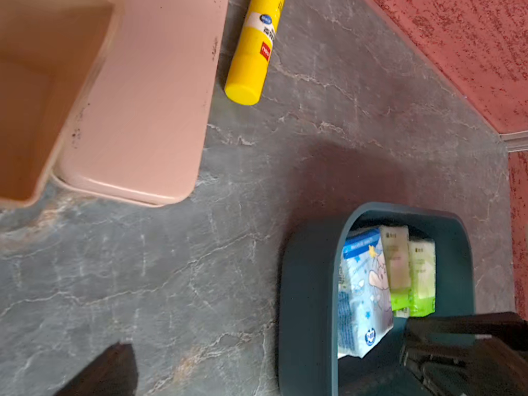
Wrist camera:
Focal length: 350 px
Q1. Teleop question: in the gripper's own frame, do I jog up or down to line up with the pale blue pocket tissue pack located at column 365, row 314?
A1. down

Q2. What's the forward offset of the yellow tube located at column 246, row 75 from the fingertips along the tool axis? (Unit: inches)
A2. 7.0 in

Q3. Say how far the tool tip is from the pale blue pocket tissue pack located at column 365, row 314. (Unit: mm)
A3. 162 mm

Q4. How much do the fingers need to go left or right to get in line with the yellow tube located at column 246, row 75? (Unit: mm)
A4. 39 mm left

